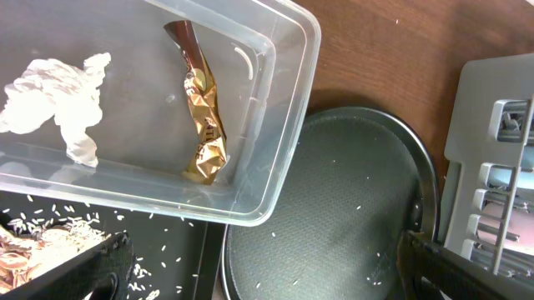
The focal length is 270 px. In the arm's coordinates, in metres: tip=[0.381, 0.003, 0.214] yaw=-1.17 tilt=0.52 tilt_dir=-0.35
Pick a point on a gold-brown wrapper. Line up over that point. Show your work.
Gold-brown wrapper: pixel (209, 162)
Where the gripper would land: (195, 167)
Gap right in the picture ≈ 0.013 m
Gap up in the picture ≈ 0.006 m
Picture right, in the arm's axes = (cos(yaw), sin(yaw)) = (cos(-1.17), sin(-1.17)) = (0.390, -0.921)
Picture up, in the arm's axes = (-sin(yaw), cos(yaw)) = (0.921, 0.390)
Move = gap right * picture right + gap up * picture up = 0.013 * (0.390, -0.921) + 0.006 * (0.921, 0.390) = (0.011, -0.010) m
Goal = tip + move = (0.381, 0.003) + (0.011, -0.010) = (0.392, -0.007) m
Distance to move = sqrt(0.011^2 + (-0.010)^2) = 0.015 m
Lined up before the move (within 0.02 m)? 0.015 < 0.02, so yes
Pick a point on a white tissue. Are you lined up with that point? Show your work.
White tissue: pixel (54, 91)
Where the gripper would land: (195, 167)
Gap right in the picture ≈ -0.110 m
Gap up in the picture ≈ 0.068 m
Picture right, in the arm's axes = (cos(yaw), sin(yaw)) = (cos(-1.17), sin(-1.17)) = (0.390, -0.921)
Picture up, in the arm's axes = (-sin(yaw), cos(yaw)) = (0.921, 0.390)
Move = gap right * picture right + gap up * picture up = -0.110 * (0.390, -0.921) + 0.068 * (0.921, 0.390) = (0.020, 0.128) m
Goal = tip + move = (0.381, 0.003) + (0.020, 0.128) = (0.401, 0.131) m
Distance to move = sqrt(0.020^2 + 0.128^2) = 0.130 m
Lined up (within 0.02 m)? 0.130 >= 0.02, so no
